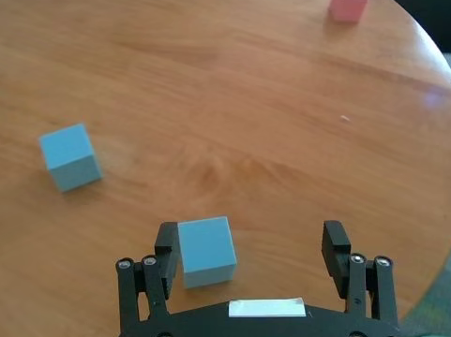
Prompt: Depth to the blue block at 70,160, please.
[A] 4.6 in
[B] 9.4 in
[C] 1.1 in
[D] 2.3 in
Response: [B]

